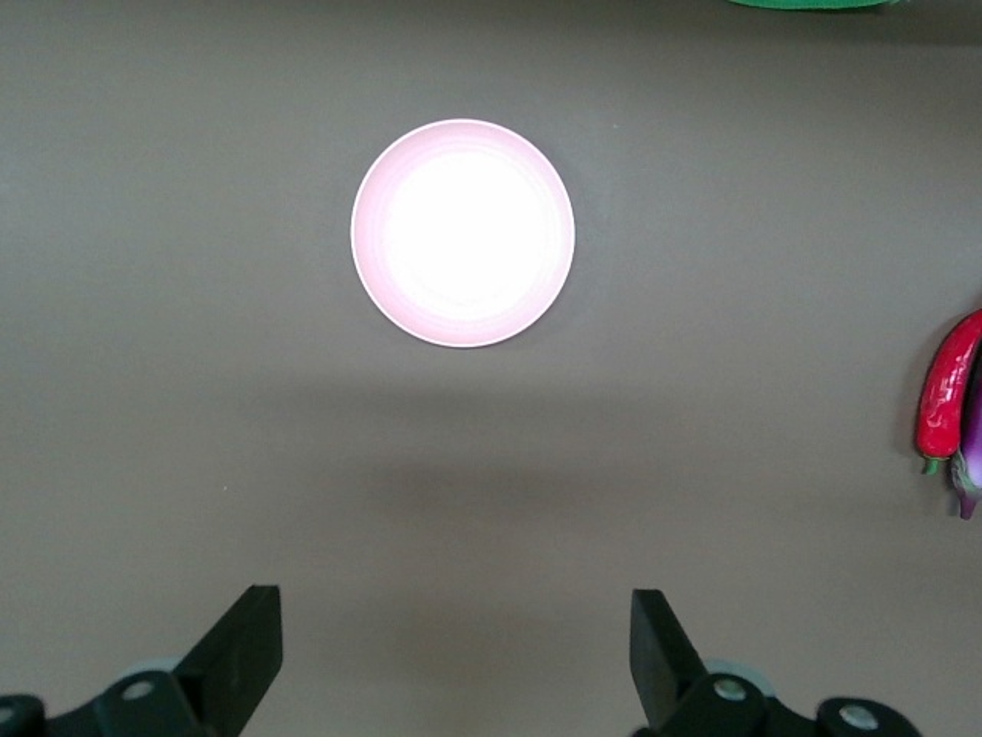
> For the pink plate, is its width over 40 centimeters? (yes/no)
No
